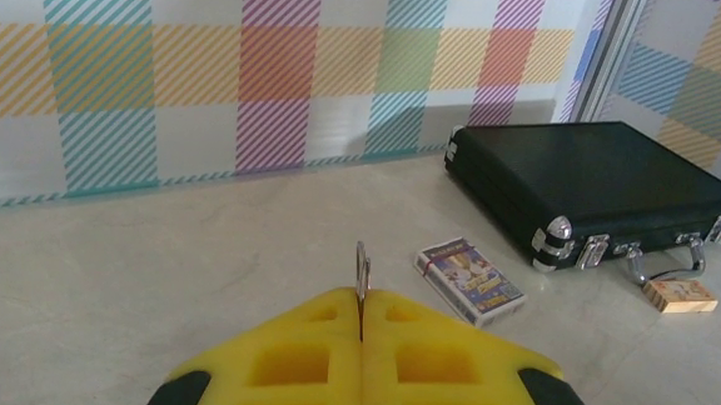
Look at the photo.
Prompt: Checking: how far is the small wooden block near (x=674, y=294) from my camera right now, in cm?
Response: around 46.7 centimeters

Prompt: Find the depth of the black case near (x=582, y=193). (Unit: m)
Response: around 0.508 meters

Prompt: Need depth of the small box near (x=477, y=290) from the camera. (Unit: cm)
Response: around 42.8 centimeters

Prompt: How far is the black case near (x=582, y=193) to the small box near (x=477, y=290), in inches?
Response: around 6.7 inches

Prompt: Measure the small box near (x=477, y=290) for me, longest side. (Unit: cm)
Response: around 8.9 centimeters

